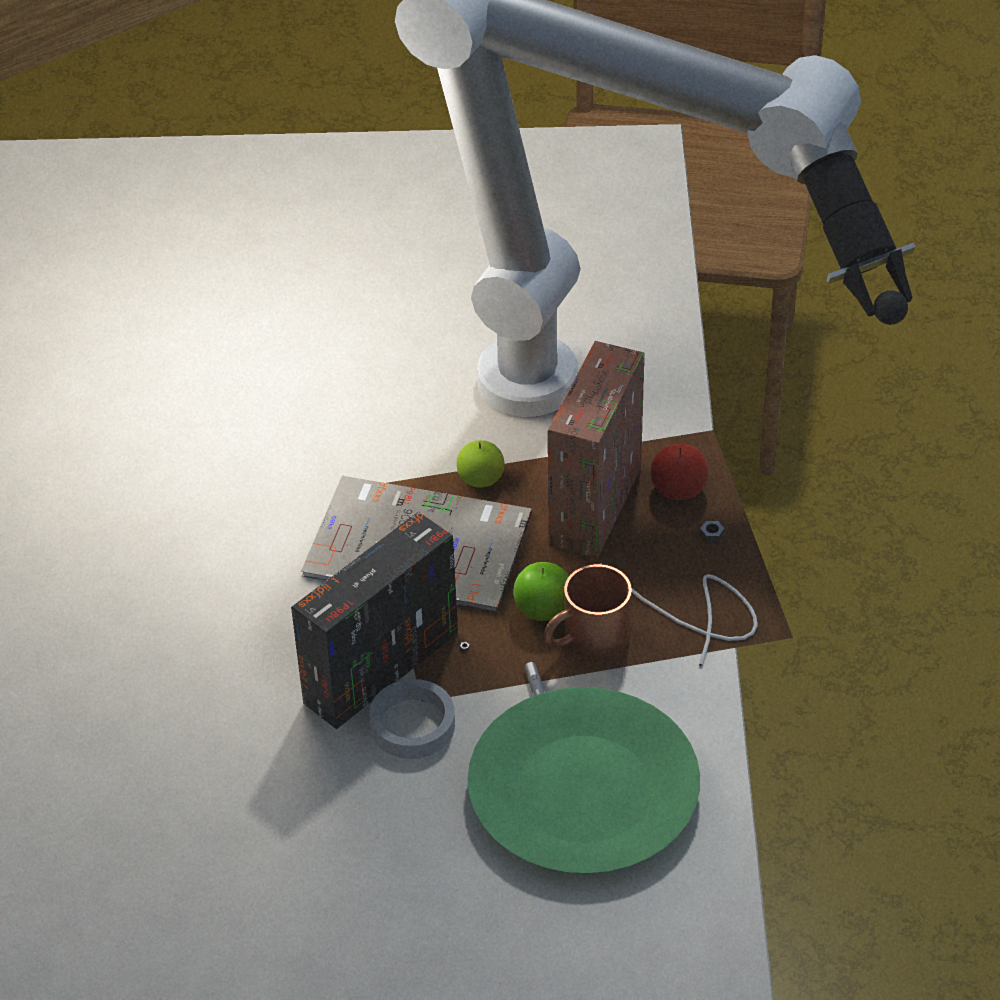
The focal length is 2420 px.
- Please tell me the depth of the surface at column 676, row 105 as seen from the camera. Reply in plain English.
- The surface at column 676, row 105 sits 2.84 meters from the camera.
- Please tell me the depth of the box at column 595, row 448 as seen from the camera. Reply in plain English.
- The box at column 595, row 448 sits 2.83 meters from the camera.
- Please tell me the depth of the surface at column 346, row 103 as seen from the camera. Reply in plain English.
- The surface at column 346, row 103 sits 5.00 meters from the camera.
